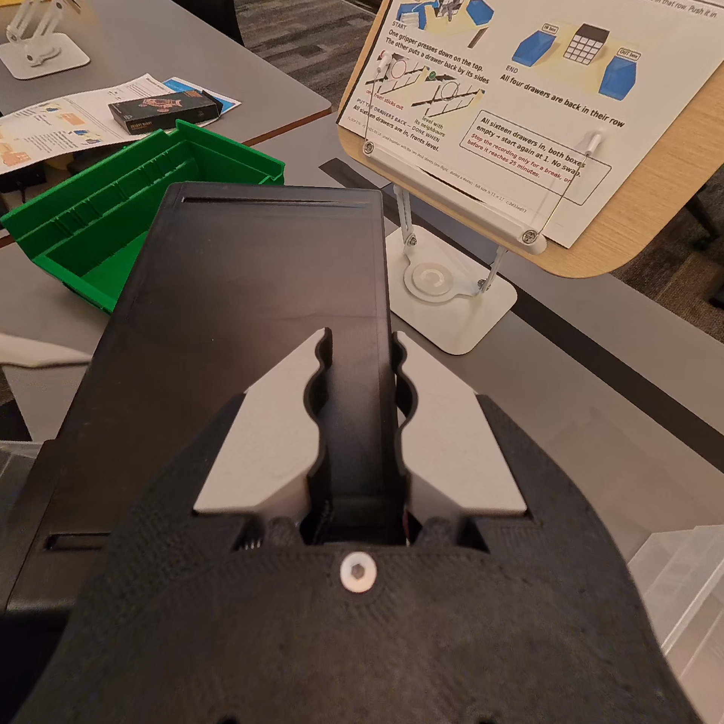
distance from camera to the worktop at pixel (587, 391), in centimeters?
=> The camera is 39.3 cm from the worktop at pixel (587, 391).
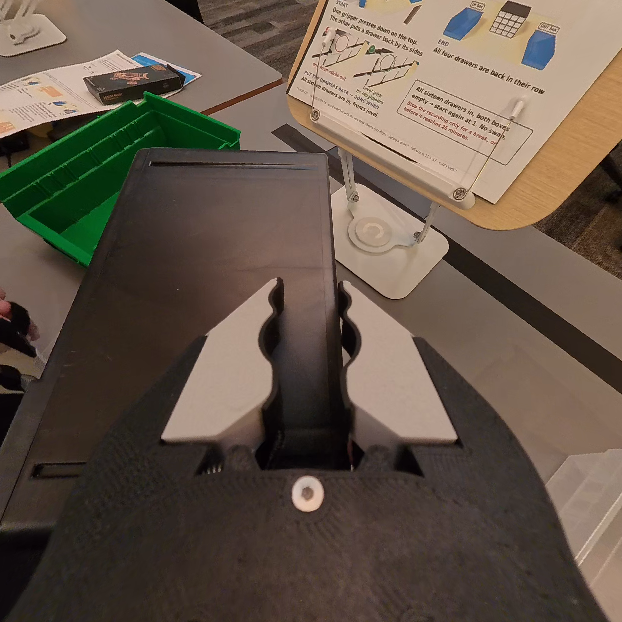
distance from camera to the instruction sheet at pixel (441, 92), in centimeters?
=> The camera is 26.9 cm from the instruction sheet at pixel (441, 92).
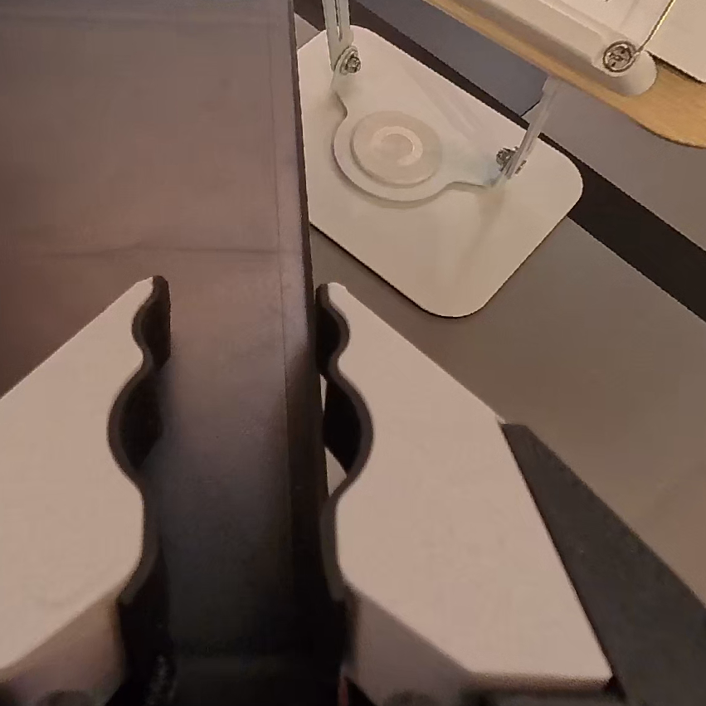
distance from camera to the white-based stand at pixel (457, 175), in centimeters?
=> The camera is 46.8 cm from the white-based stand at pixel (457, 175).
